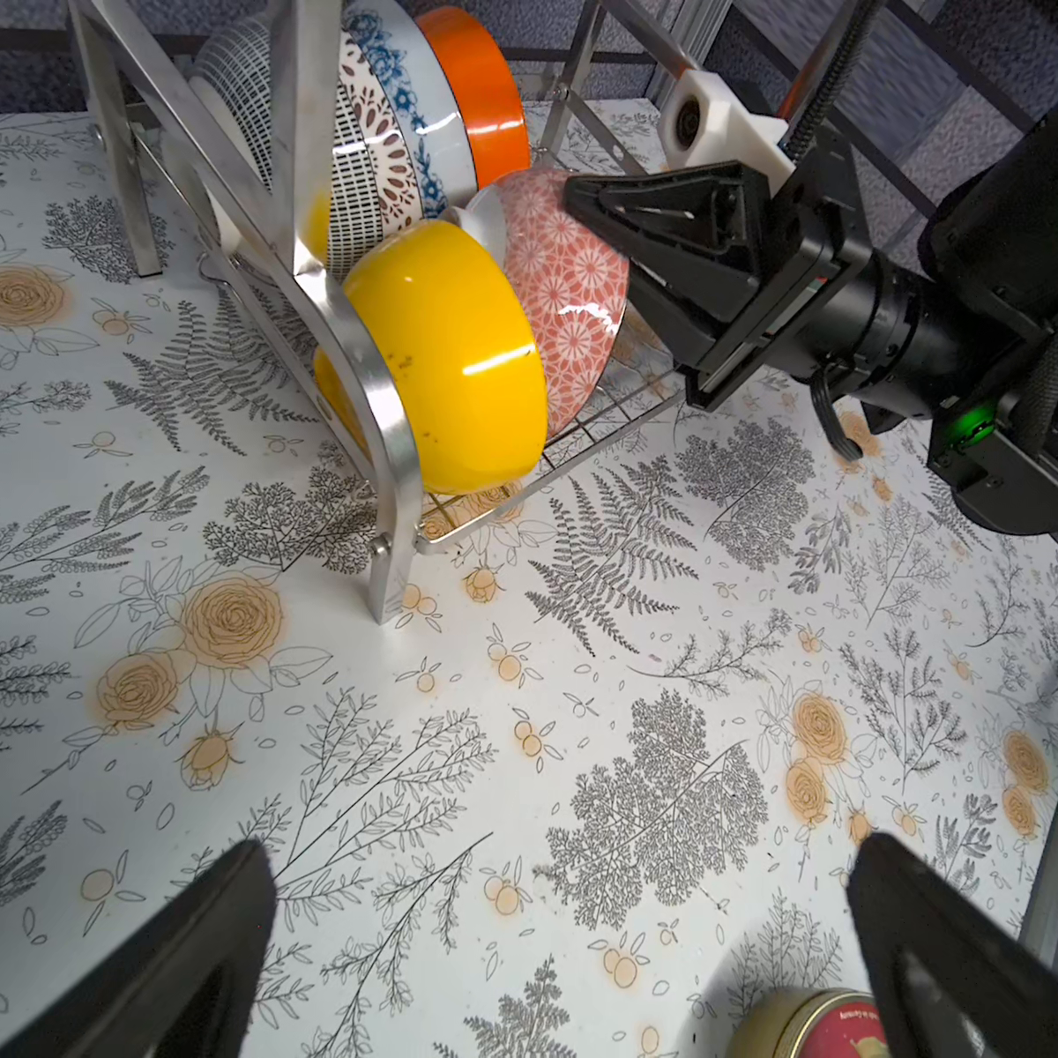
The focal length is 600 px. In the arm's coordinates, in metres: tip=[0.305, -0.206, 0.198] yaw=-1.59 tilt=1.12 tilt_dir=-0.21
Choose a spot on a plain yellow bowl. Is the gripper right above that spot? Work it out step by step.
Plain yellow bowl: pixel (433, 295)
Where the gripper would land: (394, 929)
Gap right in the image ≈ -0.032 m (measured in the arm's xy plane; from this camera angle, the point appears right of the landing spot)
Gap up in the image ≈ 0.175 m
Image right, in the arm's axes = (cos(yaw), sin(yaw)) = (cos(-1.59), sin(-1.59)) = (-0.019, -1.000)
Image up, in the arm's axes = (-sin(yaw), cos(yaw)) = (1.000, -0.019)
Move = gap right · image right + gap up · image up = -0.032 · (-0.019, -1.000) + 0.175 · (1.000, -0.019) = (0.176, 0.029) m
New position = tip + move = (0.305, -0.206) + (0.176, 0.029) = (0.481, -0.177) m
Distance to move = √(0.176² + 0.029²) = 0.178 m
Lined up (within 0.02 m)? 0.178 ≥ 0.02, so no
